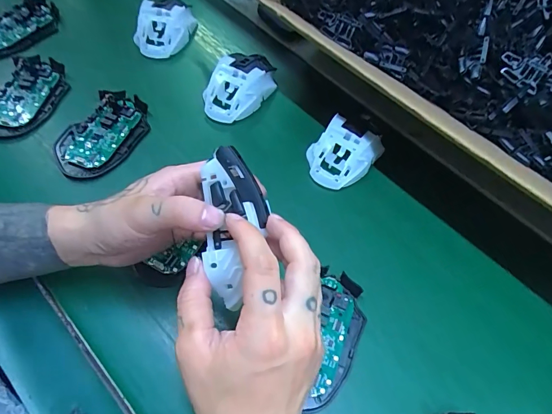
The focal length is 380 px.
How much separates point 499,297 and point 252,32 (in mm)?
466

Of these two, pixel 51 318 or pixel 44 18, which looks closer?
pixel 51 318

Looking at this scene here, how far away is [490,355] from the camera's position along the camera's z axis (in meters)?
0.335

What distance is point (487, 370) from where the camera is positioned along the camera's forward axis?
1.079ft

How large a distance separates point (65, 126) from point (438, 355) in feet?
1.451

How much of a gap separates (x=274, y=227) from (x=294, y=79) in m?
0.292

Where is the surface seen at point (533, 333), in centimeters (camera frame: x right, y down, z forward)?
(22.9, 11.3, 34.3)

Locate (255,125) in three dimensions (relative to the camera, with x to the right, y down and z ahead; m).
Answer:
(-0.024, -0.097, 0.456)

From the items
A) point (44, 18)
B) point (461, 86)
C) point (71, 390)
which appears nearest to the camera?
point (71, 390)

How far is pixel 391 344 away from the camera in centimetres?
33.9

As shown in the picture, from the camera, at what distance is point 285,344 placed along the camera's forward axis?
0.212 meters

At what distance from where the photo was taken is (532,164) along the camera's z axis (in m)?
0.361

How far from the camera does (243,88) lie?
44.5 cm

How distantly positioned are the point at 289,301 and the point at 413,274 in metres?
0.187

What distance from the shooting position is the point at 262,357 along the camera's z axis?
208 millimetres

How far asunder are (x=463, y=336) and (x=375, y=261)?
100 mm

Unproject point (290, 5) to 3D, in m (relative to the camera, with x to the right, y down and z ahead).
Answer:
(0.016, -0.223, 0.425)

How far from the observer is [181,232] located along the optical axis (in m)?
0.325

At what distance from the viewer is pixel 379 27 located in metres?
0.402

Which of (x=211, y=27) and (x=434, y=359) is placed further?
(x=211, y=27)

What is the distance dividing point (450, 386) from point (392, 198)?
0.184 meters

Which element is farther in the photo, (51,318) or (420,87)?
(420,87)

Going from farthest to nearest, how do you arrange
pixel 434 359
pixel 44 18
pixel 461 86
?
pixel 44 18 → pixel 461 86 → pixel 434 359
